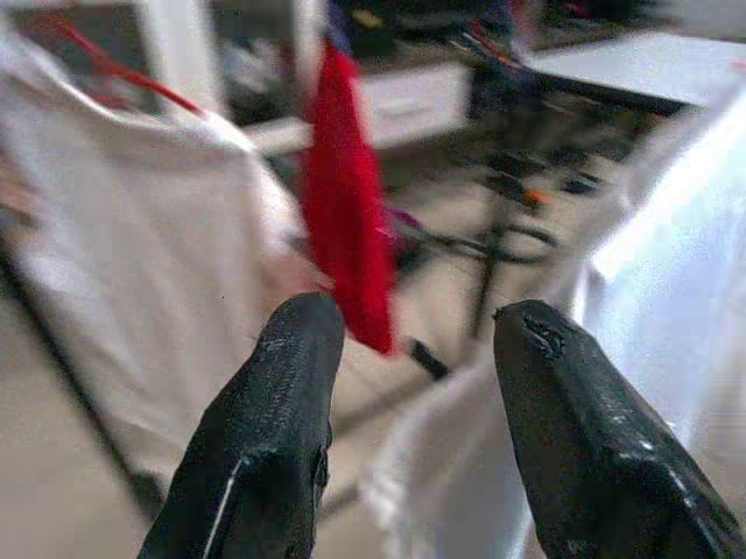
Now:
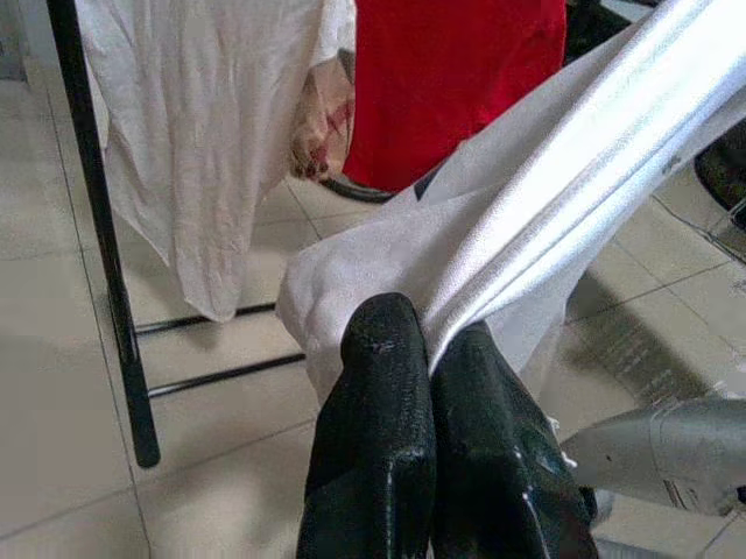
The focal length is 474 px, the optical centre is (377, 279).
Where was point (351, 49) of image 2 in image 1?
[286, 248]
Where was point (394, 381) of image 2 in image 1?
on the gripper
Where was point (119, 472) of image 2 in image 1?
out of view
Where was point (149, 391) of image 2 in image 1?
out of view
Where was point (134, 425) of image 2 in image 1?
out of view
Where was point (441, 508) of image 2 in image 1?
on the gripper
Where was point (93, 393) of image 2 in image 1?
out of view
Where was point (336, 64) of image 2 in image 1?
[277, 265]
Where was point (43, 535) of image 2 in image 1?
out of view
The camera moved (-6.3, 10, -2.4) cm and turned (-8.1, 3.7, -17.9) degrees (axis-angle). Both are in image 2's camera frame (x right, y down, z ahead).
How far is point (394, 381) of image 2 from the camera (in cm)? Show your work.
Match in image 1: it moves with the camera, so can't triangulate
Depth ≈ 6.6 cm
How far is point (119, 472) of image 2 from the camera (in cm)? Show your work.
Match in image 1: out of view, so can't triangulate
Depth ≈ 70.9 cm
